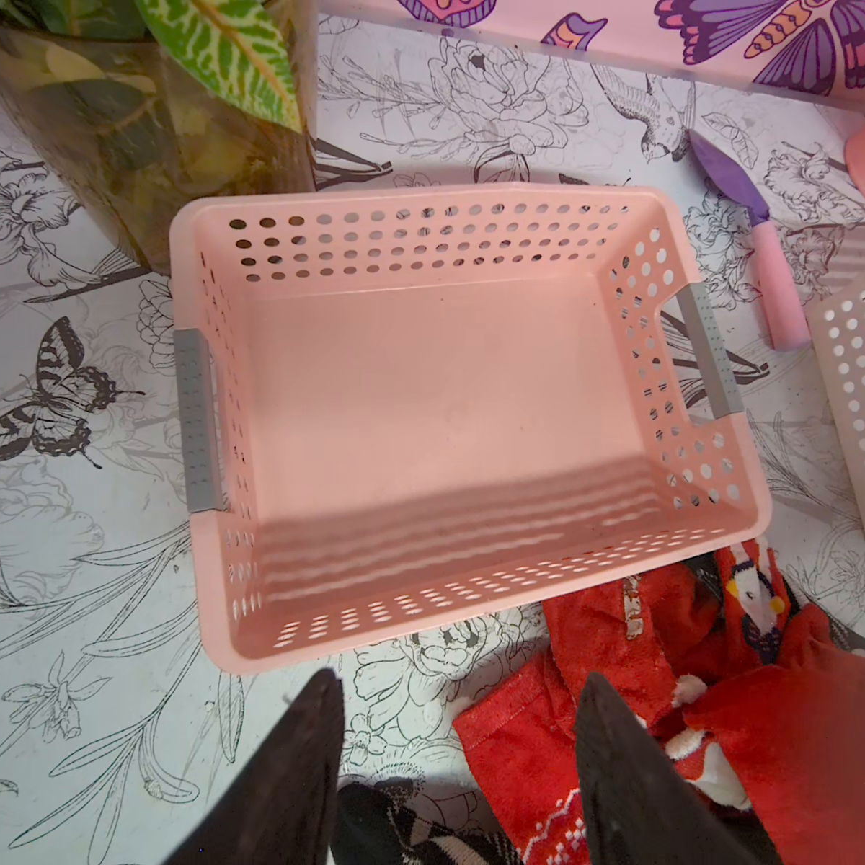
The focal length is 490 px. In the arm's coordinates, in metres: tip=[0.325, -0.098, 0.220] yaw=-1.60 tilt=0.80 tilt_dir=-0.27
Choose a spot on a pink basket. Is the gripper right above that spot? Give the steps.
Pink basket: pixel (450, 455)
Going straight down, the gripper lands at: (393, 636)
Gap right in the picture ~ 0.041 m
Gap up in the picture ~ 0.096 m
Picture right, in the arm's axes = (cos(yaw), sin(yaw)) = (cos(-1.60), sin(-1.60)) = (-0.029, -1.000)
Picture up, in the arm's axes = (-sin(yaw), cos(yaw)) = (1.000, -0.029)
Move = gap right * picture right + gap up * picture up = 0.041 * (-0.029, -1.000) + 0.096 * (1.000, -0.029) = (0.095, -0.044) m
Target = tip + move = (0.325, -0.098) + (0.095, -0.044) = (0.420, -0.142) m
Length of the move = sqrt(0.095**2 + (-0.044)**2) = 0.105 m
Lined up (within 0.02 m)? 0.105 >= 0.02, so no
